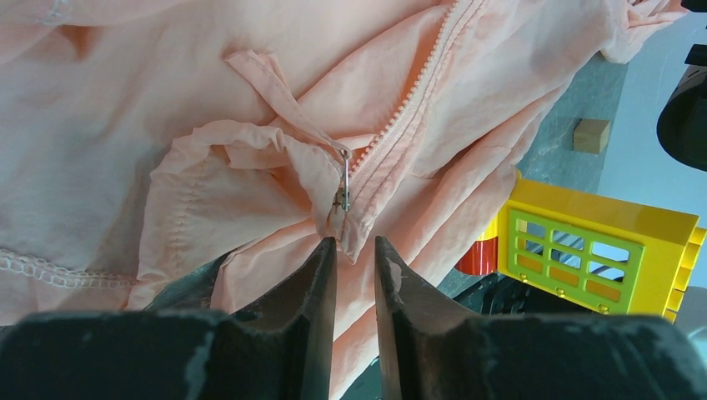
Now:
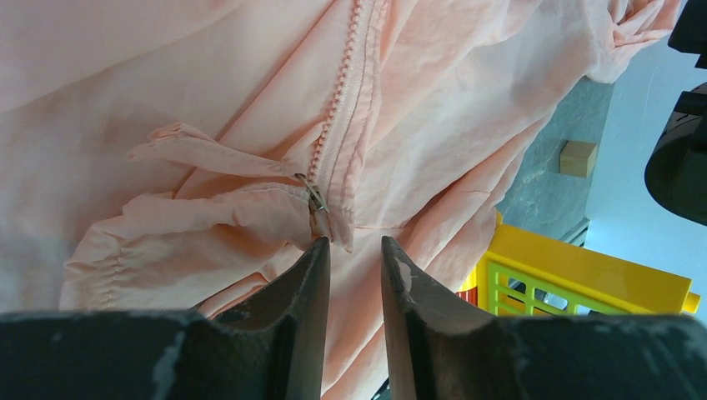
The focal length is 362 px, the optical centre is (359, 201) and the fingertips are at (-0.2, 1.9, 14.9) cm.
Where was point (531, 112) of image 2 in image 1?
[549, 80]
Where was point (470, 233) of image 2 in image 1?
[493, 184]
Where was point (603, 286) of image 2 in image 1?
[618, 224]
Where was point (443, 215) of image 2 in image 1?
[468, 166]
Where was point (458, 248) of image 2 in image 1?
[482, 196]
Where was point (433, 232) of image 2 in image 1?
[460, 179]
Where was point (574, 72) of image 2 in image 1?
[591, 45]
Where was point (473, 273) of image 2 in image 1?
[494, 222]
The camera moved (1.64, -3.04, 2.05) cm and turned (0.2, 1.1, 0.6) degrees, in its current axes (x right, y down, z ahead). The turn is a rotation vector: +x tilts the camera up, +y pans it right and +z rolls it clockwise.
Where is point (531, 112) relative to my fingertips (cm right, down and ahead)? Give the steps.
Same point in image 1: (549, 80)
Lens distortion: small
Without the rotation = (549, 80) rotated by (-0.2, -1.1, -0.6) degrees = (539, 81)
Parallax in y = 81 − 112 = -31 px
Pixels from centre = 81 − 201 = -120 px
Depth = (focal length × move down − pixels from centre × move ahead) ÷ parallax = (362 × (-3.04) − (-120) × 2.05) ÷ (-31) = (-1100.48 − (-246)) ÷ (-31) = -854.48 ÷ (-31) = 27.6 cm
Right of the camera = (x − centre x) × depth ÷ focal length = (531 − 359) × 27.6 ÷ 362 = 13.1 cm
Down from the camera = (y − centre y) × depth ÷ focal length = (112 − 201) × 27.6 ÷ 362 = -6.8 cm
Offset = (right, down, depth) − fingertips = (13.1, -6.8, 27.6) − (-0.2, 1.9, 14.9) = (13.3, -8.7, 12.7) cm
If I closed now, would that point be between the fingertips? no
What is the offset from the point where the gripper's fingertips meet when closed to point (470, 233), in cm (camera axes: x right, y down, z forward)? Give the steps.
Same point in image 1: (493, 184)
Lens distortion: small
Without the rotation = (493, 184) rotated by (-0.2, -1.1, -0.6) degrees = (485, 184)
Parallax in y = 184 − 233 = -49 px
Pixels from centre = 184 − 201 = -17 px
Depth = (focal length × move down − pixels from centre × move ahead) ÷ parallax = (362 × (-3.04) − (-17) × 2.05) ÷ (-49) = (-1100.48 − (-34.85)) ÷ (-49) = -1065.63 ÷ (-49) = 21.7 cm
Right of the camera = (x − centre x) × depth ÷ focal length = (470 − 359) × 21.7 ÷ 362 = 6.7 cm
Down from the camera = (y − centre y) × depth ÷ focal length = (233 − 201) × 21.7 ÷ 362 = 1.9 cm
Offset = (right, down, depth) − fingertips = (6.7, 1.9, 21.7) − (-0.2, 1.9, 14.9) = (6.9, 0.0, 6.8) cm
If I closed now, would that point be between the fingertips? no
